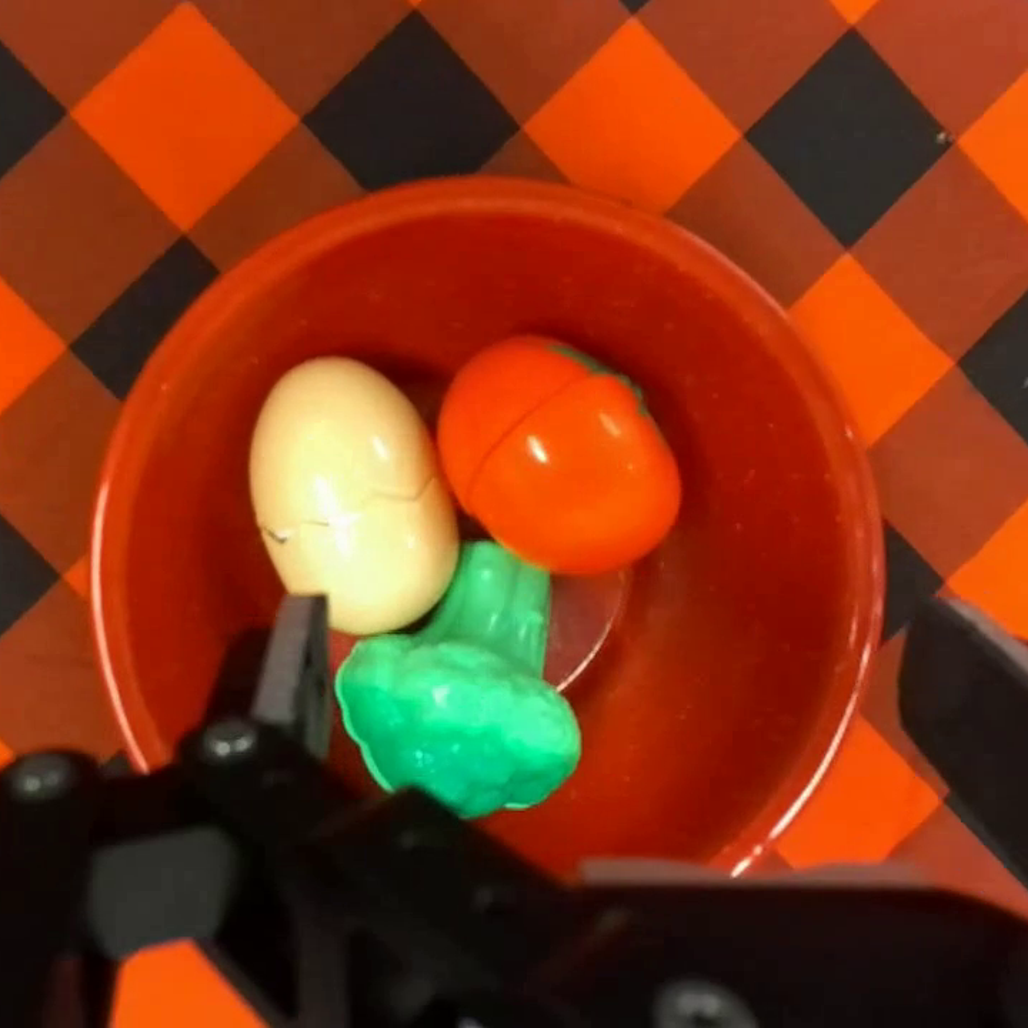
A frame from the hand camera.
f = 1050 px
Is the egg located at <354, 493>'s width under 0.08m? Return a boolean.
true
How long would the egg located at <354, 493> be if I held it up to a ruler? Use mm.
Maybe 64mm.
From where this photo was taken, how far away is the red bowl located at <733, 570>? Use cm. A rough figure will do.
25cm or so.
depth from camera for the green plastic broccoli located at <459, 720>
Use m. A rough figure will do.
Depth: 0.21m.
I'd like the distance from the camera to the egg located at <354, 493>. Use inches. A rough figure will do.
Approximately 9in.
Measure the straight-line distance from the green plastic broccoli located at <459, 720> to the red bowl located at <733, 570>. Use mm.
Somewhere around 79mm.
